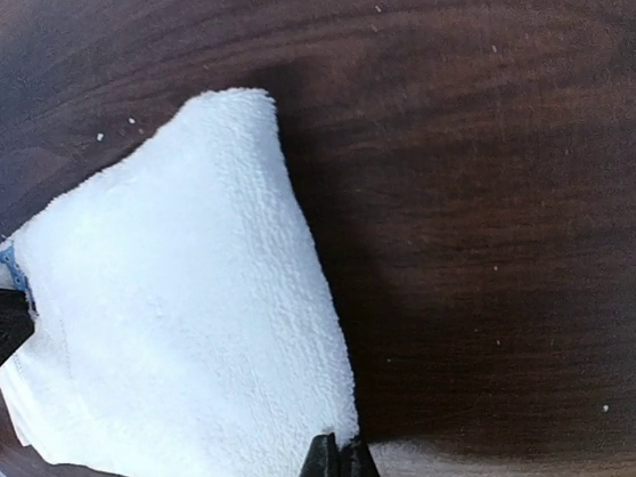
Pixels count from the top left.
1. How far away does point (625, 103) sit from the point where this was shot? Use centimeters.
Point (625, 103) sits about 7.8 centimeters away.
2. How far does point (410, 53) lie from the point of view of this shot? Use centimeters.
That's 10.0 centimeters.
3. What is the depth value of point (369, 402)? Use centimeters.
Depth: 11.2 centimeters.
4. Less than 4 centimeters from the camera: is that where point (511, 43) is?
no
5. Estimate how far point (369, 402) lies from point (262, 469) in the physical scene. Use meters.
Close to 0.042 meters.
